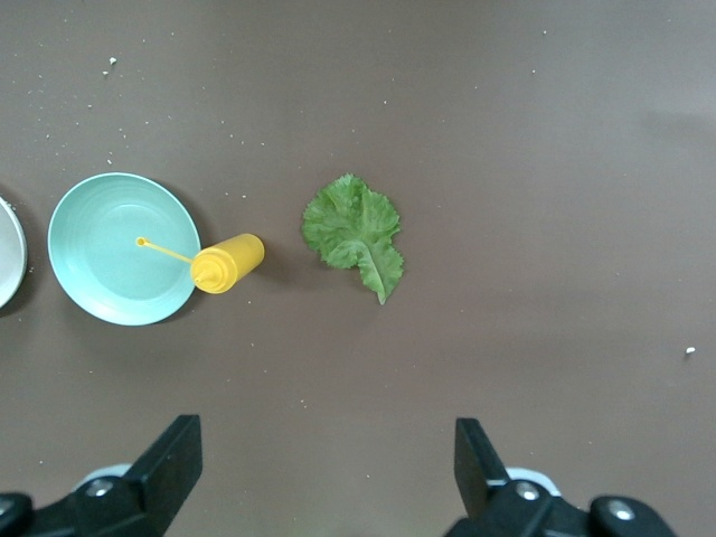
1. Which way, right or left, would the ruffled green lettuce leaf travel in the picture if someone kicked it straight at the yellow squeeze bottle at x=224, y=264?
Left.
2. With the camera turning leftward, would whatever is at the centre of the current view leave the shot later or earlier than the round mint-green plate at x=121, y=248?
Earlier.
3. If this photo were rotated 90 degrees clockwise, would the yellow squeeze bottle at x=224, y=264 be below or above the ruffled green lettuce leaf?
Above.
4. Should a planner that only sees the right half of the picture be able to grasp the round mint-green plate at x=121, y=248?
No.
